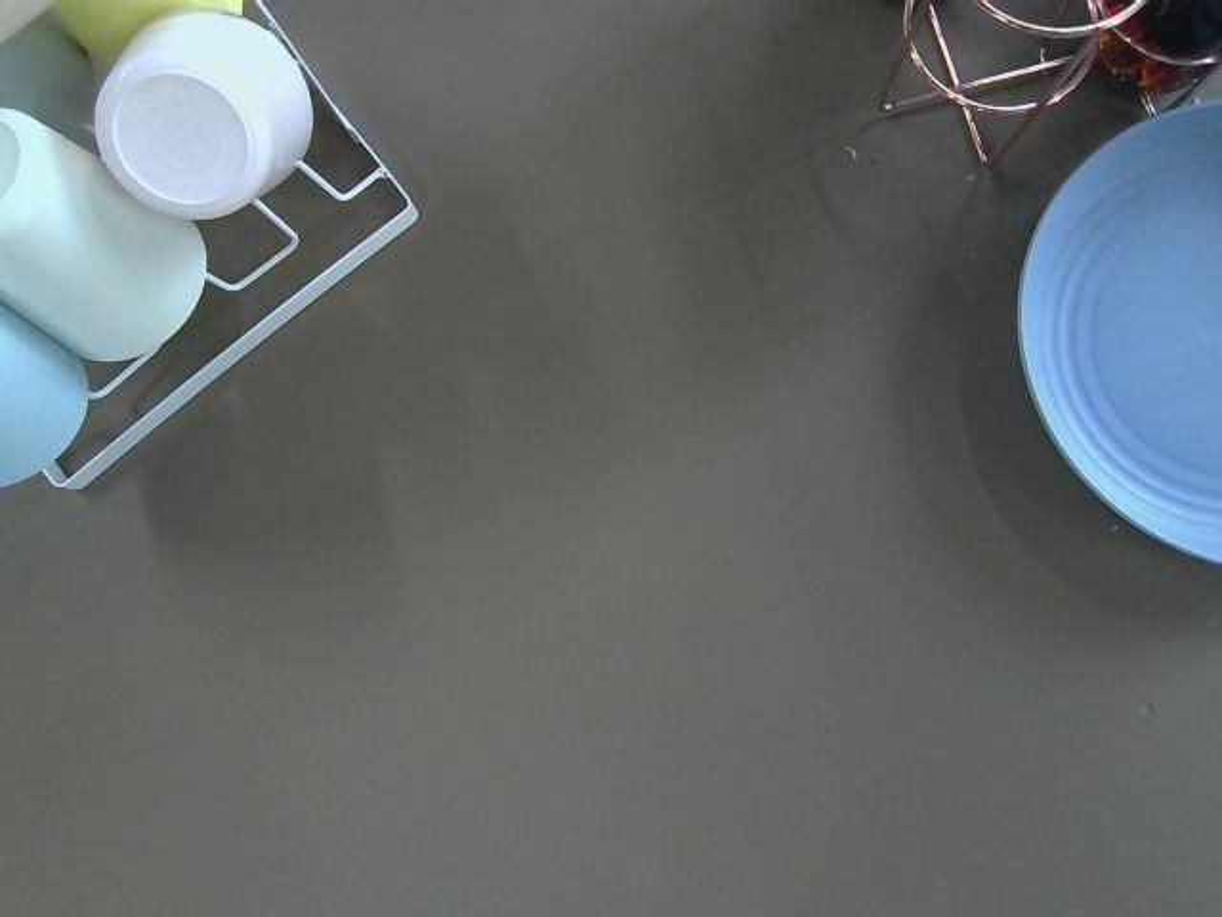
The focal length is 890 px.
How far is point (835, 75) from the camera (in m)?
0.462
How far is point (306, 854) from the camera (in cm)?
42.7
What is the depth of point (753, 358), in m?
0.446
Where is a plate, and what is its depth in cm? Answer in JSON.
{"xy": [1146, 363], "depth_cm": 43.2}
